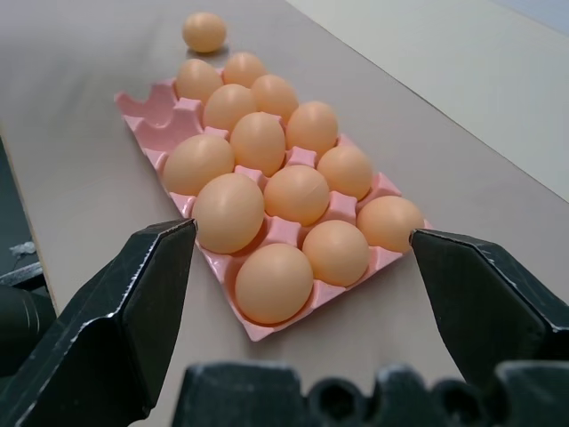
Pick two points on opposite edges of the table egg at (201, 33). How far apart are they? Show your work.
Actual size ≈ 5.2 cm
Endpoints: (182, 33), (226, 33)
Size in the image = 226 - 182 = 44 px
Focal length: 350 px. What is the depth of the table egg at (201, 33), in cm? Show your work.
Distance = focal length · actual size / size in the image = 350 · 5.2 / 44 = 41.4 cm
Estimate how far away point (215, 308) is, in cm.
20.1
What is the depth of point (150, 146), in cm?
25.9
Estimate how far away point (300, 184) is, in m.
0.22
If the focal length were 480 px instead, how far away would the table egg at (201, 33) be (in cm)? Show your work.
Distance = focal length · actual size / size in the image = 480 · 5.2 / 44 = 56.7 cm
